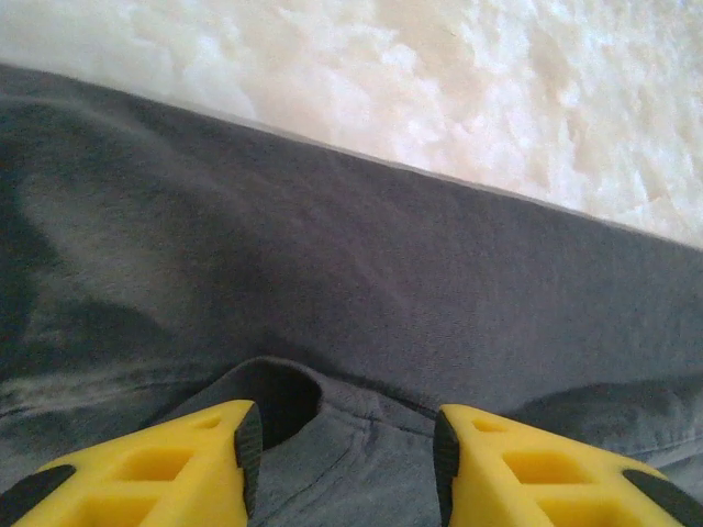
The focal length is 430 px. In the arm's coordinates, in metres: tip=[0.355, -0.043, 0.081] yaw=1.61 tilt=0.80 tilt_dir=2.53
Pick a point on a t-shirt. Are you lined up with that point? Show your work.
T-shirt: pixel (330, 253)
Spot straight below the gripper: (264, 396)
Error right in the picture ≈ 0.028 m
Error up in the picture ≈ 0.050 m
Picture right, in the arm's axes = (cos(yaw), sin(yaw)) = (cos(1.61), sin(1.61)) = (-0.039, 0.999)
Picture up, in the arm's axes = (-sin(yaw), cos(yaw)) = (-0.999, -0.039)
Move = error right × picture right + error up × picture up = 0.028 × (-0.039, 0.999) + 0.050 × (-0.999, -0.039) = (-0.051, 0.026) m
New position = tip + move = (0.355, -0.043) + (-0.051, 0.026) = (0.304, -0.017) m
Length of the move = √((-0.051)² + 0.026²) = 0.057 m
Lined up (within 0.02 m)? 0.057 ≥ 0.02, so no
